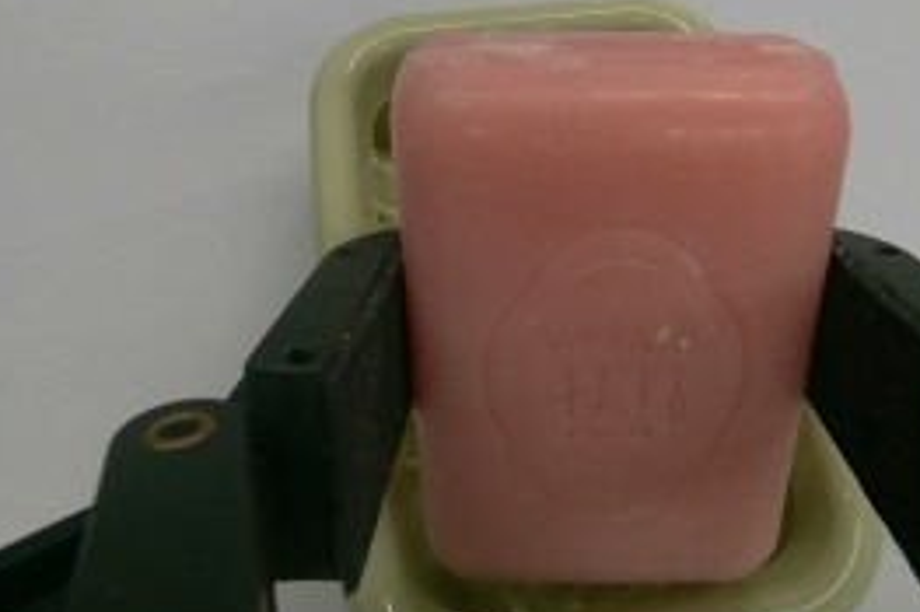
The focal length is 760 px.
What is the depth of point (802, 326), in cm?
8.9
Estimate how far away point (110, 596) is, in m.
0.049
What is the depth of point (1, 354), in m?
0.151
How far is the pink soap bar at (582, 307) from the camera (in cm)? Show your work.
Physical span ≈ 4.7 cm
Edges: (411, 307), (816, 307)
Apparent span = 816 - 411 = 405 px
Distance = focal length * physical span / apparent span = 760 * 4.7 / 405 = 8.8 cm
